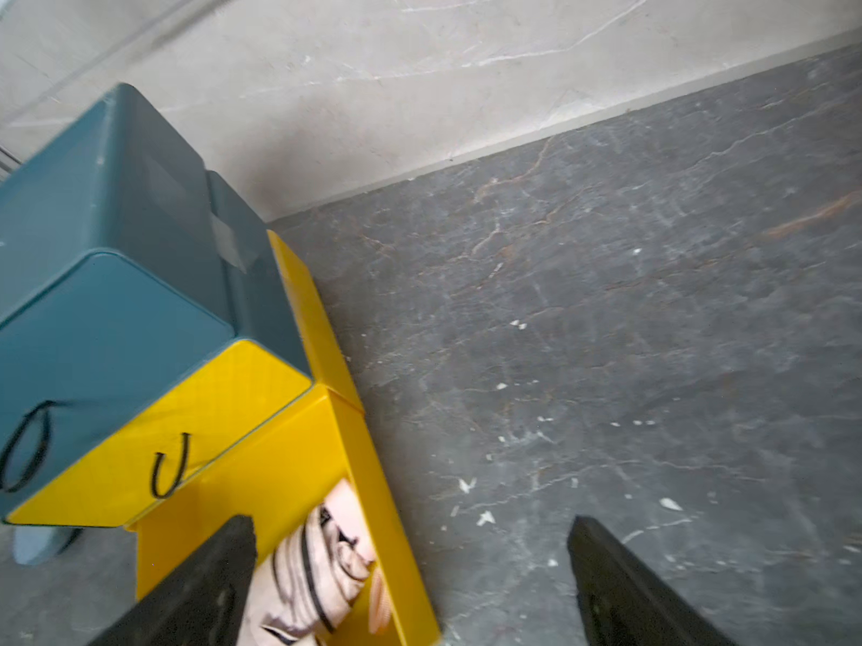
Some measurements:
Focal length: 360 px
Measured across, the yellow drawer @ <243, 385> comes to 49 mm.
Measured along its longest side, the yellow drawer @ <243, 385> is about 181 mm.
